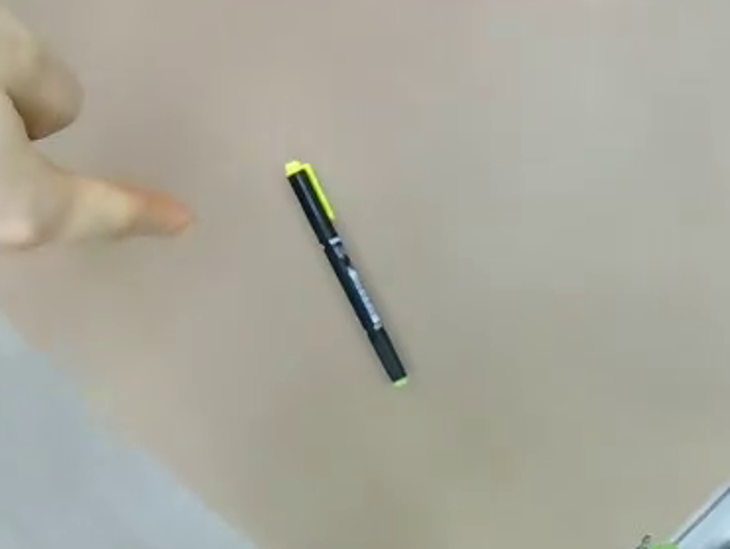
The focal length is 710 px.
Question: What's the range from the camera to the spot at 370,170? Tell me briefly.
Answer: Roughly 391 mm from the viewpoint.

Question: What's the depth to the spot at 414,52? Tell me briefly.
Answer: About 383 mm from the camera.

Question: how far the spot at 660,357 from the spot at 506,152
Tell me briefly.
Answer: Roughly 148 mm.

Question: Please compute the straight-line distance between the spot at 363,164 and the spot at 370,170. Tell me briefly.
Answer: Roughly 5 mm in a straight line.

